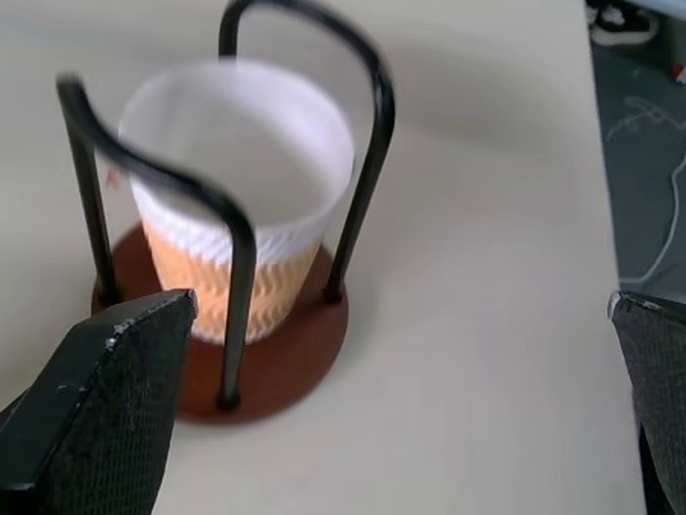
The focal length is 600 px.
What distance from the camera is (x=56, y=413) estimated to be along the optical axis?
0.062m

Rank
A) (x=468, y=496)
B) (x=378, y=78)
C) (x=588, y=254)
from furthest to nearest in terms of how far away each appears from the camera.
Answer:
(x=588, y=254) → (x=468, y=496) → (x=378, y=78)

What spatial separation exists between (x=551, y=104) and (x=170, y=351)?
0.334m

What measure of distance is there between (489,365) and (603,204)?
0.131 meters

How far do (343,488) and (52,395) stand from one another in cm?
16.9

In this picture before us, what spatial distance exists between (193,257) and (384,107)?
0.069m

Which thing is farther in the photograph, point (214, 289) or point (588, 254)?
point (588, 254)

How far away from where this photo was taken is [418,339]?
10.05 inches

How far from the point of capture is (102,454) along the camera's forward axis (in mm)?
67

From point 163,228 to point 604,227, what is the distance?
24.2 centimetres

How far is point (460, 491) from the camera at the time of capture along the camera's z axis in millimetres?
224

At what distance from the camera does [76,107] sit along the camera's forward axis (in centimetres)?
13.4

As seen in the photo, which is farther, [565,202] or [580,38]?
[580,38]

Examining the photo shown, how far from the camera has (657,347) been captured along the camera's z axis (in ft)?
0.287

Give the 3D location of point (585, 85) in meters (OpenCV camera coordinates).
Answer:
(0.156, -0.111, 0.386)

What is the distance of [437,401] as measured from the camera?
242 mm

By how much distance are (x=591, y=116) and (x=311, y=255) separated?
0.828 ft

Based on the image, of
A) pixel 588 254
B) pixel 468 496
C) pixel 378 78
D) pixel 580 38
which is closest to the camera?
pixel 378 78

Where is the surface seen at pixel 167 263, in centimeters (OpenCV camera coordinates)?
(-5.4, 0.2, 18.7)

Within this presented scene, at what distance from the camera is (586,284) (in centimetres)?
29.1

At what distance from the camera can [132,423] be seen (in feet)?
0.246

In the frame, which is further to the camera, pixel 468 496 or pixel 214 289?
pixel 468 496

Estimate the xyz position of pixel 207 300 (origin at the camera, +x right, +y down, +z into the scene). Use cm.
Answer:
(-4.4, 1.4, 19.4)
